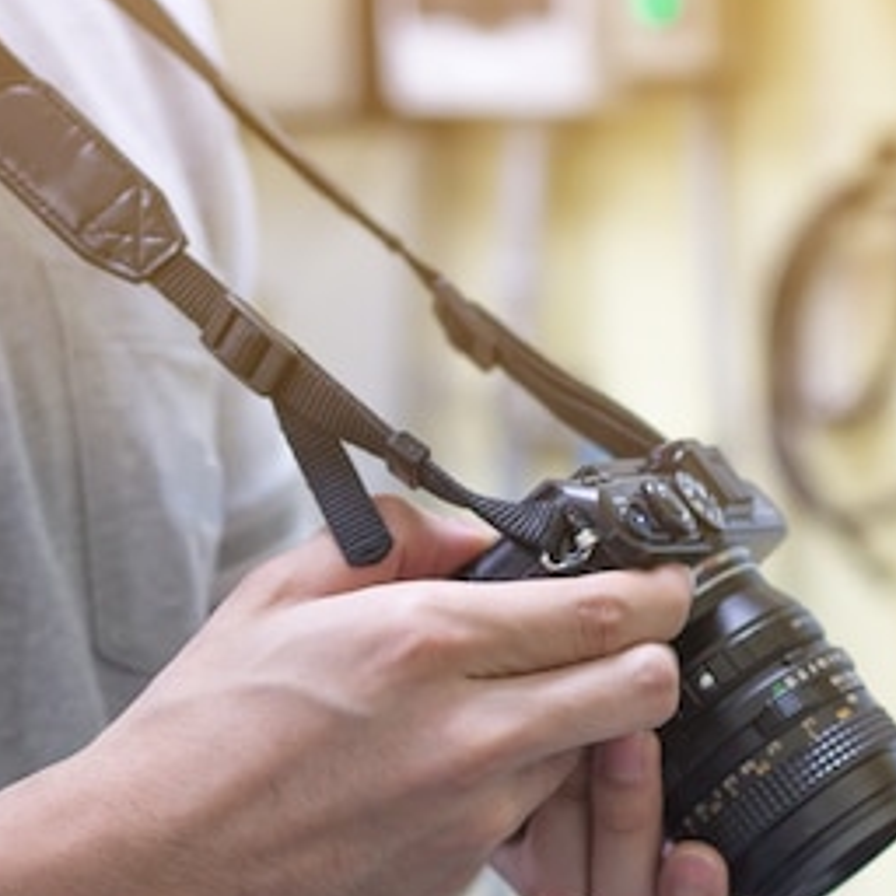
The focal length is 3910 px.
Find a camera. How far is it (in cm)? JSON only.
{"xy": [740, 677], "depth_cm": 116.3}
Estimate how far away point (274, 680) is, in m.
1.07
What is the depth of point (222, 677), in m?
1.08
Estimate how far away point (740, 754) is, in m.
1.15
